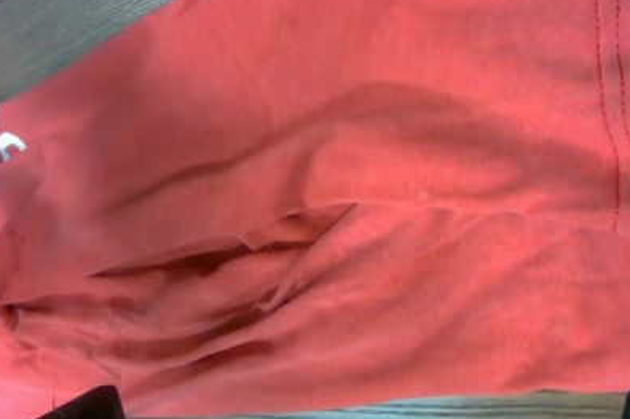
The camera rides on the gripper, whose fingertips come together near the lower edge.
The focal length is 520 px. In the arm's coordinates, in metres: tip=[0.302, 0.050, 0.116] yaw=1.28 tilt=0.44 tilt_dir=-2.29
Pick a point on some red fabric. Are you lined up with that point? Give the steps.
Red fabric: pixel (345, 199)
Spot straight below the gripper: (509, 243)
Gap right in the image ≈ -0.070 m
Gap up in the image ≈ 0.012 m
Image right, in the arm's axes = (cos(yaw), sin(yaw)) = (cos(1.28), sin(1.28)) = (0.287, 0.958)
Image up, in the arm's axes = (-sin(yaw), cos(yaw)) = (-0.958, 0.287)
Move = gap right × image right + gap up × image up = -0.070 × (0.287, 0.958) + 0.012 × (-0.958, 0.287) = (-0.032, -0.064) m
New position = tip + move = (0.302, 0.050) + (-0.032, -0.064) = (0.270, -0.014) m
Distance to move = √((-0.032)² + (-0.064)²) = 0.072 m
Lined up (within 0.02 m)? 0.072 ≥ 0.02, so no
